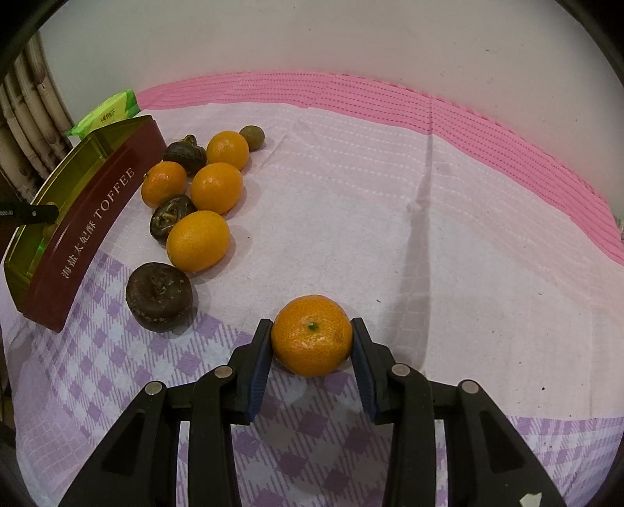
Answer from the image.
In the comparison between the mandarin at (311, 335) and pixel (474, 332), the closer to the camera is the mandarin at (311, 335).
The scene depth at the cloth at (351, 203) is 16.8 centimetres.
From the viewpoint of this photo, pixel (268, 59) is 30.6 centimetres away.
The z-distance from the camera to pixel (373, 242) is 15.2 centimetres.
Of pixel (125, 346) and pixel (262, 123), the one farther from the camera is pixel (262, 123).
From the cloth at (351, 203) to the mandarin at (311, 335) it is 10.6 centimetres.
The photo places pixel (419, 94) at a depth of 27.0 centimetres.
